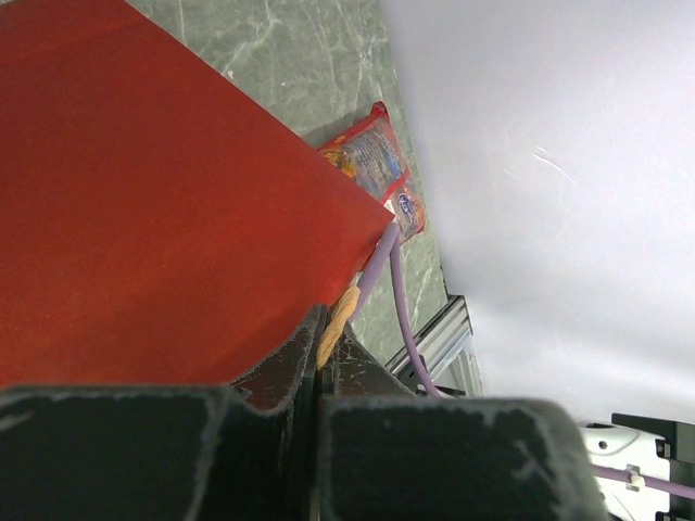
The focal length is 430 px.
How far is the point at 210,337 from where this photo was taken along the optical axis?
163mm

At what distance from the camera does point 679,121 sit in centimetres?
55.7

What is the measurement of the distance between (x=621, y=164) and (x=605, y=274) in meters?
0.182

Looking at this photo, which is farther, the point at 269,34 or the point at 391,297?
the point at 391,297

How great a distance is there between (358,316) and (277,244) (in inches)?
17.67

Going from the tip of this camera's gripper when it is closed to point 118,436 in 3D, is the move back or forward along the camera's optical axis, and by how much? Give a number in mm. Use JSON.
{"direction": "back", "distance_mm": 116}

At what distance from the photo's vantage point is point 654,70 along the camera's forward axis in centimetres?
55.1

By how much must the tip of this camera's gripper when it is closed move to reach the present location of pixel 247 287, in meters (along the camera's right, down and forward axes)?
(-0.043, -0.009, 0.029)

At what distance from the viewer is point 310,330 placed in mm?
118

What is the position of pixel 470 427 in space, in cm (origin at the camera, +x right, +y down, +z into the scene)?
(1.0, 1.3, 3.3)

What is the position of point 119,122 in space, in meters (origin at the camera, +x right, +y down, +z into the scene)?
(-0.111, -0.069, 0.206)

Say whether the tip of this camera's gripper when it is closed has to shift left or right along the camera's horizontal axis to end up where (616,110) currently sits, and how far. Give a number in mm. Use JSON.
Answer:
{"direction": "right", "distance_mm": 379}

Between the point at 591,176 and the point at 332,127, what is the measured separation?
401 millimetres

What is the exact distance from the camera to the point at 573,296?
0.740 m

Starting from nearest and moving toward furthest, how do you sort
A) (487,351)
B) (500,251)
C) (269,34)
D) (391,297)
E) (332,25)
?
(269,34) → (332,25) → (391,297) → (500,251) → (487,351)

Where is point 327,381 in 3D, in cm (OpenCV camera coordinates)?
(-0.4, 2.4, 8.7)

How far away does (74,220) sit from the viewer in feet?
0.561

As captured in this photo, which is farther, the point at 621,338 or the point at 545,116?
the point at 621,338

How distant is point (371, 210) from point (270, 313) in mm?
81

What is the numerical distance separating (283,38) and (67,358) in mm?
502

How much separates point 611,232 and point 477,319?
310 millimetres

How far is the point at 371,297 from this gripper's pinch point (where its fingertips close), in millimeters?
506

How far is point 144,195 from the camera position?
18.6 cm

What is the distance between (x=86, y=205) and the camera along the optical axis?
17.6 centimetres

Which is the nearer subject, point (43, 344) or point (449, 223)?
point (43, 344)

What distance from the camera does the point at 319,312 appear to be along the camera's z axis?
0.453 feet

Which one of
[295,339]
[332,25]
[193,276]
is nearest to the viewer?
[295,339]
